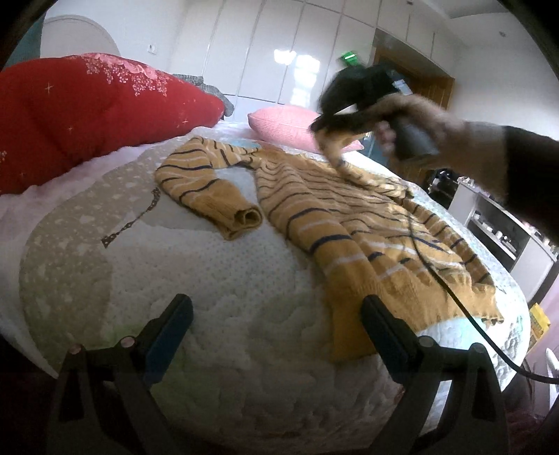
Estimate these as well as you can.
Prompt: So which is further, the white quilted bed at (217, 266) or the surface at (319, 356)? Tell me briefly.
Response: The white quilted bed at (217, 266), it's more distant.

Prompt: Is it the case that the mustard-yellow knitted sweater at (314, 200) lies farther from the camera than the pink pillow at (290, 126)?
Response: No.

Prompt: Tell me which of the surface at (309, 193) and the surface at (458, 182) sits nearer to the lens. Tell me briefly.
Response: That's the surface at (309, 193).

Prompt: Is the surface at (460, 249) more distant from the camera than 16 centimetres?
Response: Yes.

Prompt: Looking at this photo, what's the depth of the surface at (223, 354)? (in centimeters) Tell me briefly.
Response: It's about 9.8 centimetres away.

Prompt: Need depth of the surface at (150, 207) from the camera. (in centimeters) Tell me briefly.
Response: Approximately 18.2 centimetres.

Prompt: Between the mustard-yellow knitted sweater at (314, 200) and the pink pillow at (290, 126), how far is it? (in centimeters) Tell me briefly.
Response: The distance is about 55.0 centimetres.

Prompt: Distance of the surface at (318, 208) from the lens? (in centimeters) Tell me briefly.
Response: That's 18.8 centimetres.

